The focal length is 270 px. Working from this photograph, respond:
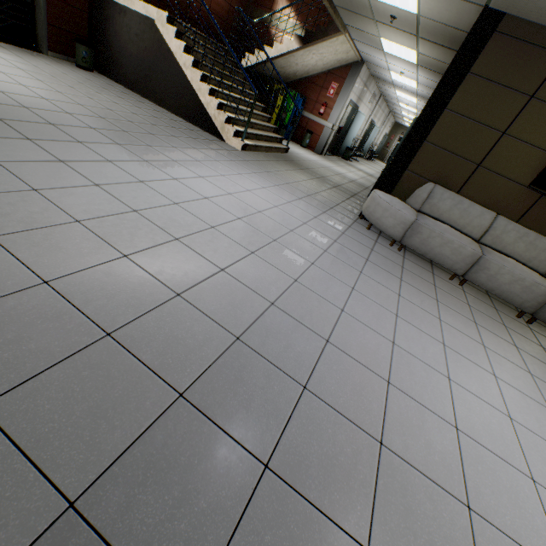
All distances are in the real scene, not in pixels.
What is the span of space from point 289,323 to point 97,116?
4.51m

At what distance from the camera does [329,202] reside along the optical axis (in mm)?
5445

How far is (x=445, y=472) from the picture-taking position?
60.0 inches

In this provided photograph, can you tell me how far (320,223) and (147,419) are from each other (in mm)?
3520

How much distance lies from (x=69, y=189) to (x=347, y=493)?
290 cm

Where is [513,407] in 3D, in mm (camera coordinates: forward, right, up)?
(2264, 1991, -1114)

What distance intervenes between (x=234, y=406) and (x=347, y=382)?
2.62 feet

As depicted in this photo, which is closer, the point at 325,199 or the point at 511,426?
the point at 511,426

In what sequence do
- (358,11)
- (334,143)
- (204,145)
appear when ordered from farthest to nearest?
(334,143) → (358,11) → (204,145)

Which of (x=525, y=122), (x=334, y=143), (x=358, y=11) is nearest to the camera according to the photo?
(x=525, y=122)

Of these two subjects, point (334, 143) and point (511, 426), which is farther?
point (334, 143)

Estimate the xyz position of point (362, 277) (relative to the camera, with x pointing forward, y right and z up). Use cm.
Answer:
(317, 104, -5)

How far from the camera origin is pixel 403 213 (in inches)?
171

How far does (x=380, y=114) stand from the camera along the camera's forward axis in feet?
56.6

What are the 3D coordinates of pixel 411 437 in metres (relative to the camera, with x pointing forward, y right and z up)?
(1.63, 0.83, -0.98)

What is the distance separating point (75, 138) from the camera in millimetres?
3217

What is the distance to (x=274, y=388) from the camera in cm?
153

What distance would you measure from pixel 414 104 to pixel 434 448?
15356 millimetres

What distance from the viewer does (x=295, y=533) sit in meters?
1.05

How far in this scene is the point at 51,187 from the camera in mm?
2256

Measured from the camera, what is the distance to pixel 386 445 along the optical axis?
1.51 metres

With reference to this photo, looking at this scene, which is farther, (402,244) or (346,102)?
(346,102)

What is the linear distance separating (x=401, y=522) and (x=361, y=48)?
35.1 ft
